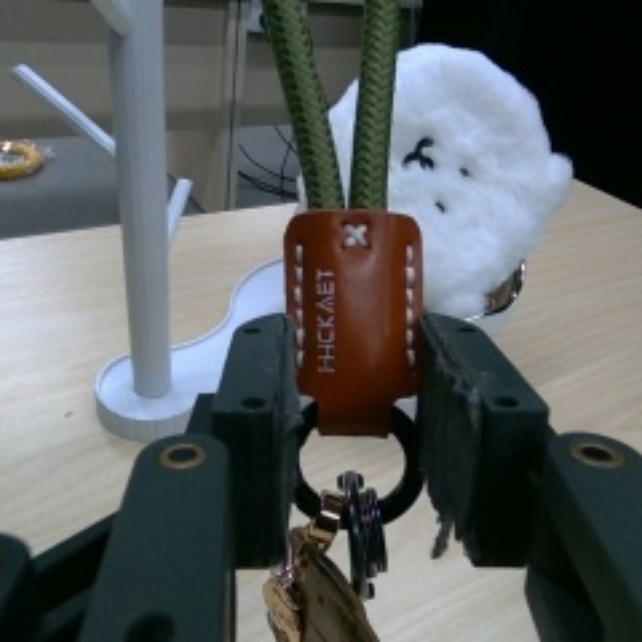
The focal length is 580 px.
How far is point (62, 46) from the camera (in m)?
1.411
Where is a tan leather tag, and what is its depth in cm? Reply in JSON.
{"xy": [351, 247], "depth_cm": 8.4}
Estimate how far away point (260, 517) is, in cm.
7.4
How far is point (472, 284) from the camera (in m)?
0.304
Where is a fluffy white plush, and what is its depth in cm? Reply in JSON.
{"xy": [480, 180], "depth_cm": 31.6}
